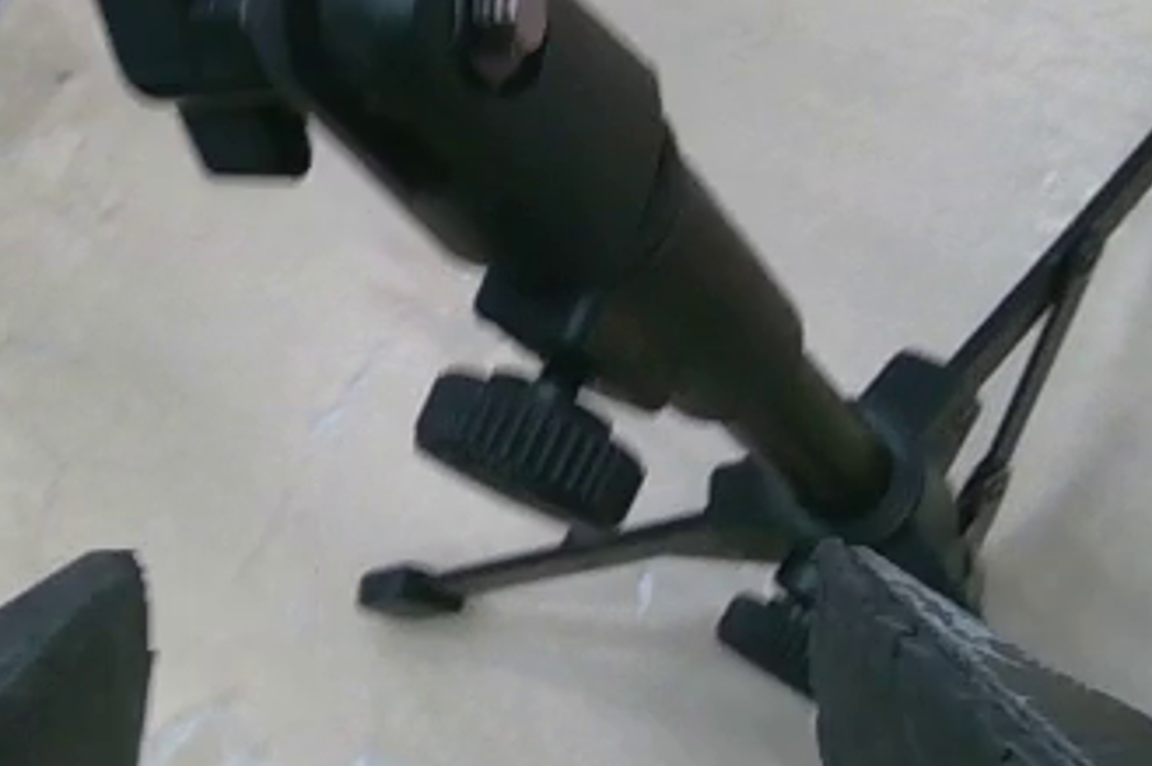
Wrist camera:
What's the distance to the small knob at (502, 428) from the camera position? About 147 millimeters
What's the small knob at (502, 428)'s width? About 12 millimeters
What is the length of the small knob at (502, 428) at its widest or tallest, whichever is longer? About 24 millimeters
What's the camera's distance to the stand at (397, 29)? About 104 millimeters
